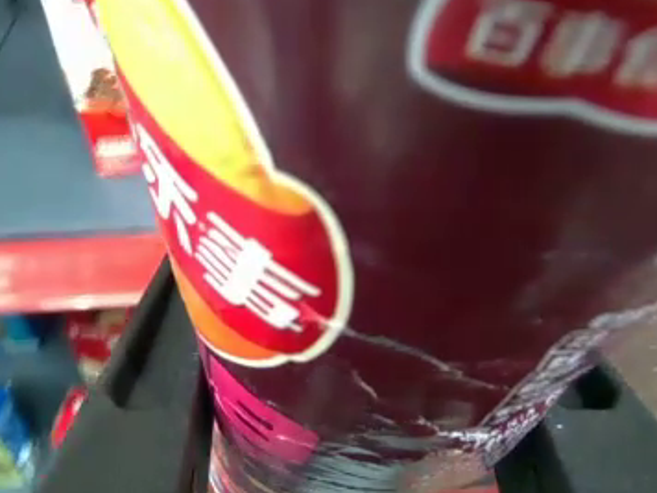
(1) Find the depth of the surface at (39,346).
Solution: I'd say 73.6 cm.
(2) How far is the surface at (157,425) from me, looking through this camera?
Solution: About 7.9 cm from the camera.
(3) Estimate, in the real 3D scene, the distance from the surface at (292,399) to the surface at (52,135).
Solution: About 40.0 cm, straight-line.
